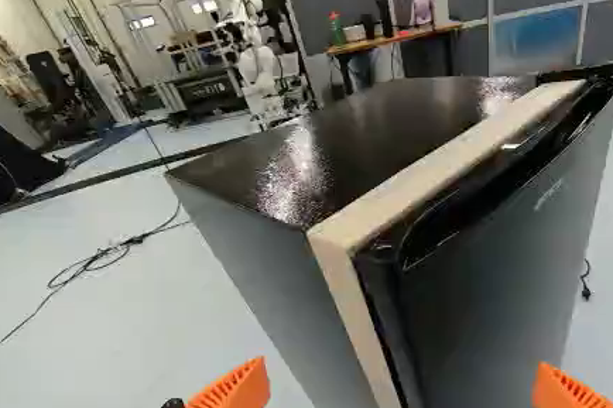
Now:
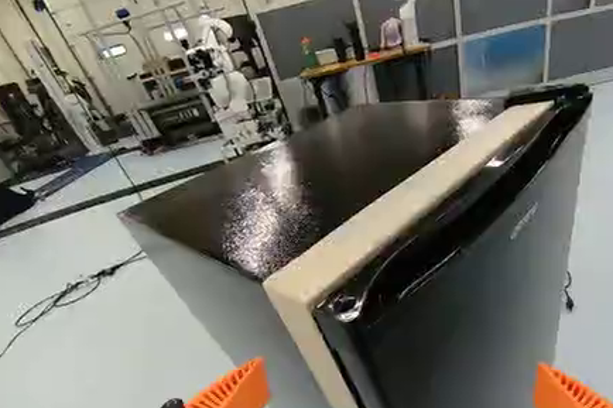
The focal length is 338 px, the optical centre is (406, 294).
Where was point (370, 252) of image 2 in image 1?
[405, 208]
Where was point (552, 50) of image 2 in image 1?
[587, 33]
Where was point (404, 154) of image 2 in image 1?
[436, 126]
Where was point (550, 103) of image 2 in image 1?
[581, 82]
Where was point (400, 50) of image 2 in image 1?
[430, 28]
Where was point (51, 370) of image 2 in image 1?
[82, 329]
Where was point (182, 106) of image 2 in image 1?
[209, 80]
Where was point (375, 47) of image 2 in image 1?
[404, 24]
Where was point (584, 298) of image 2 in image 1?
[601, 288]
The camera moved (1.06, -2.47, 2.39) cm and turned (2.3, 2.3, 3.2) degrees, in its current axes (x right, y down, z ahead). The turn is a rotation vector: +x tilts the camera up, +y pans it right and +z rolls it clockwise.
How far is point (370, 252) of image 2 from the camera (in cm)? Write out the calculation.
Match in image 1: (405, 208)
Lens distortion: small
Without the rotation = (405, 208) rotated by (-2.3, -2.3, -3.2) degrees = (387, 223)
Disparity in y = 223 - 252 = -29 px
Pixels from centre = 223 - 294 = -71 px
Depth = (focal length * move down - pixels from centre * move ahead) / disparity = (338 * (-2.47) - (-71) * 2.39) / (-29) = (-834.86 - (-169.69)) / (-29) = -665.17 / (-29) = 22.9 cm
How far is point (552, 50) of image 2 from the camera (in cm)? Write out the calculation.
Match in image 1: (587, 33)
Lens distortion: small
Without the rotation = (587, 33) rotated by (-2.3, -2.3, -3.2) degrees = (551, 50)
Disparity in x = 551 - 552 = -1 px, too small to triangulate
Estimated depth: about 325.5 cm
